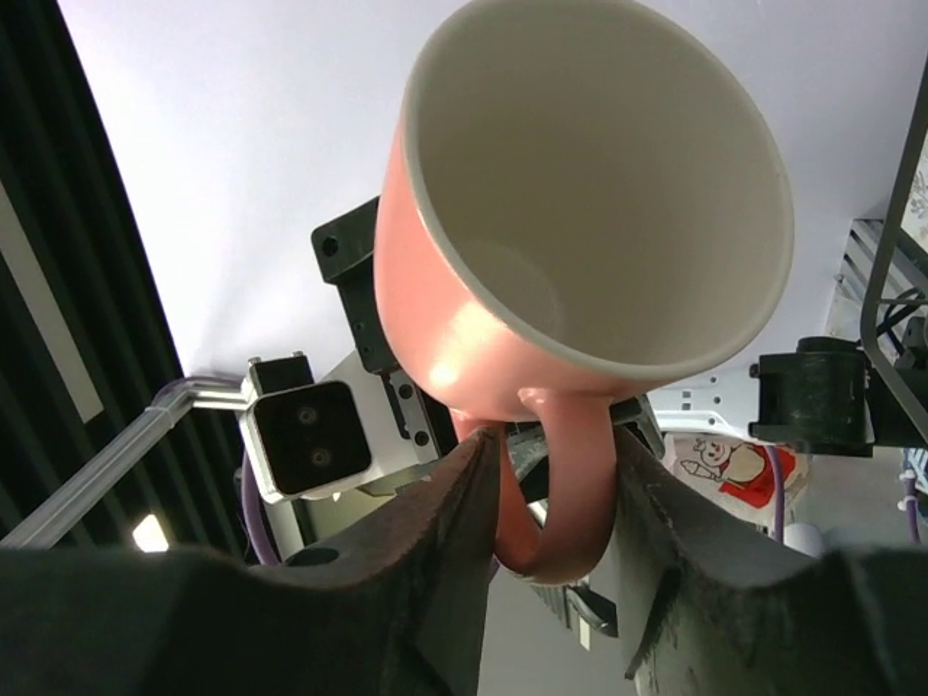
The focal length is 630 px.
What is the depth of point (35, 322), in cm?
134.4
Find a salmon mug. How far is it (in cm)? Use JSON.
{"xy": [586, 225], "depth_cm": 17.2}
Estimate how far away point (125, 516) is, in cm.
186.1
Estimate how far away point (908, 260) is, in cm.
57.9
